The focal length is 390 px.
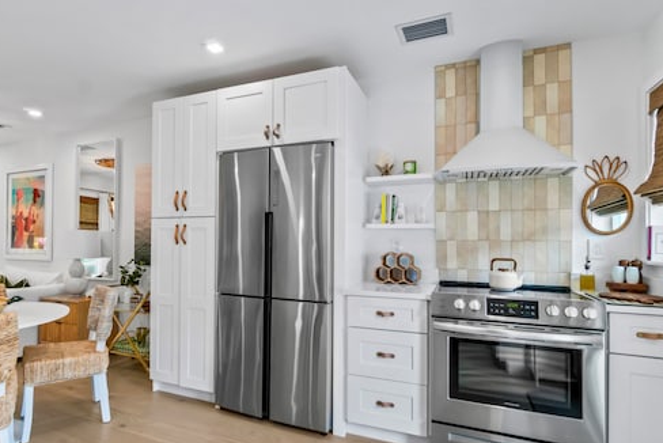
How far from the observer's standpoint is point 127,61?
2887mm

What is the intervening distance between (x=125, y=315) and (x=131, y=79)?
241cm

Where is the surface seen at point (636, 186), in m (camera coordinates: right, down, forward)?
(1.91, -0.21, 2.68)

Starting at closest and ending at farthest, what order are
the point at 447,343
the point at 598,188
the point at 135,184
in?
the point at 447,343
the point at 598,188
the point at 135,184

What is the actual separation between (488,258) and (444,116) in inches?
44.0

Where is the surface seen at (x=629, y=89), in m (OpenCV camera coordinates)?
(1.90, -0.85, 2.75)

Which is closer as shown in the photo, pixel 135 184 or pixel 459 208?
pixel 459 208

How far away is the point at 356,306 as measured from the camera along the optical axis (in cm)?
259

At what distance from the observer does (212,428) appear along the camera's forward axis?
259 centimetres

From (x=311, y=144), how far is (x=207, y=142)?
3.03ft

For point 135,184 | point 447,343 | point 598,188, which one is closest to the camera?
point 447,343

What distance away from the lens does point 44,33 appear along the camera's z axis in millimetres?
2452

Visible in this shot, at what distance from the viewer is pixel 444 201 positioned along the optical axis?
10.00 ft

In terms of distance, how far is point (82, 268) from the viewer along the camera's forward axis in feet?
14.0

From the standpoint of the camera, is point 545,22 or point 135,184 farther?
point 135,184

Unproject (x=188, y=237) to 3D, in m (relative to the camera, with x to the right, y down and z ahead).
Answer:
(-1.17, 0.13, 3.06)

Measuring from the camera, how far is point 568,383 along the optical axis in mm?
2173

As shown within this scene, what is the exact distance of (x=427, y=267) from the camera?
3.06m

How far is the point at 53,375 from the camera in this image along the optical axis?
2.30 m

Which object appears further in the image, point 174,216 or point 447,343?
point 174,216

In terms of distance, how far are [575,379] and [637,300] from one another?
0.52m

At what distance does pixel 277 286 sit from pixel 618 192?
7.53 feet

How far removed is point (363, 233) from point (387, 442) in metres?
1.48
